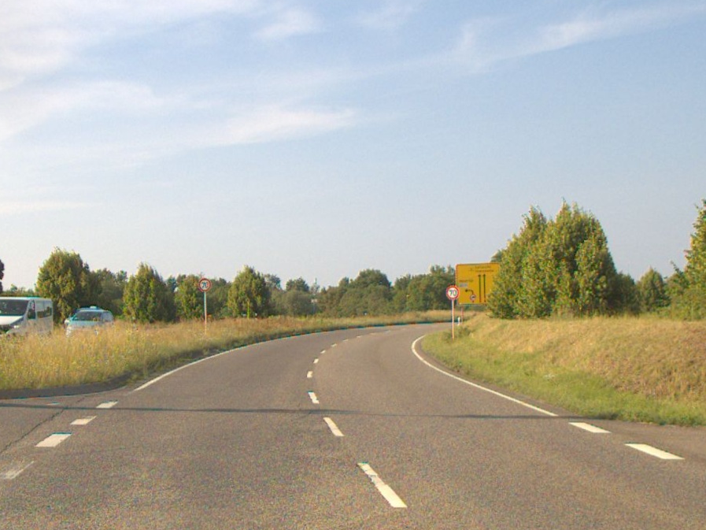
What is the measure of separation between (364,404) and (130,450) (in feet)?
27.6

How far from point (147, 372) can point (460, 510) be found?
68.3ft

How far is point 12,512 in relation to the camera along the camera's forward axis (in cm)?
963

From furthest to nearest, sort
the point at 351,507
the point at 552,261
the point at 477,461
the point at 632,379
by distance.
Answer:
the point at 552,261, the point at 632,379, the point at 477,461, the point at 351,507

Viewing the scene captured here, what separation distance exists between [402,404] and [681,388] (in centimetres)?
567

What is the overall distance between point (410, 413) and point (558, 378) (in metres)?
8.06

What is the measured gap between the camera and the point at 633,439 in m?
16.9

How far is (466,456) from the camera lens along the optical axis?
1420 cm

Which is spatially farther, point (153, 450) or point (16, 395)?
point (16, 395)

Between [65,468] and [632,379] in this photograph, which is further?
[632,379]

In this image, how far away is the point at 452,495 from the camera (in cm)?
1120

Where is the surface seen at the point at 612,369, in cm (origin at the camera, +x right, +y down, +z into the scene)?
(534, 208, 2707)

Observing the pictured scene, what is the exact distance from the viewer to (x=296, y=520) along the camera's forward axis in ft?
31.2

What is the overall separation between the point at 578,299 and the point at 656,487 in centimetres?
4161

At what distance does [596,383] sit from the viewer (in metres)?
26.3

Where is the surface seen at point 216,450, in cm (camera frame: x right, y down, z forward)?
(-158, 203, 1453)

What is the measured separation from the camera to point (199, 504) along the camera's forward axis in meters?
10.3

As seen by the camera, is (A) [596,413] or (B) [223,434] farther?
(A) [596,413]

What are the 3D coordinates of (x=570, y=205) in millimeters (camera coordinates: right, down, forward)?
(9207, -2428, 55772)

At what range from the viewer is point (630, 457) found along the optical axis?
14.6m

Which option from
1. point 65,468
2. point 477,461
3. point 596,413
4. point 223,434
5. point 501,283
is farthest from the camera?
point 501,283

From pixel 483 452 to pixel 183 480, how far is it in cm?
431

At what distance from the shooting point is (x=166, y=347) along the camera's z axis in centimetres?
3967
